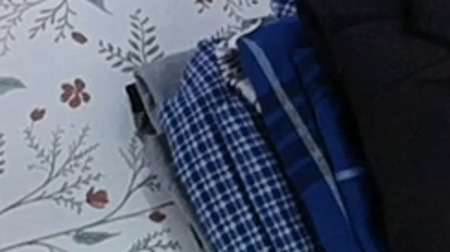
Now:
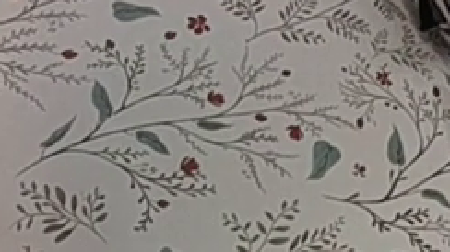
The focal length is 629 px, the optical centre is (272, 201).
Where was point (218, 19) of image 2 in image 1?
[101, 81]
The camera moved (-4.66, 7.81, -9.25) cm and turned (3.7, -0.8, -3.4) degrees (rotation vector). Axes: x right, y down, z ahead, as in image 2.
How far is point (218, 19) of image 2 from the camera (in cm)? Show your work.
Match in image 1: (101, 81)
Lens distortion: too large to triangulate
Depth by eye ≈ 42.4 cm
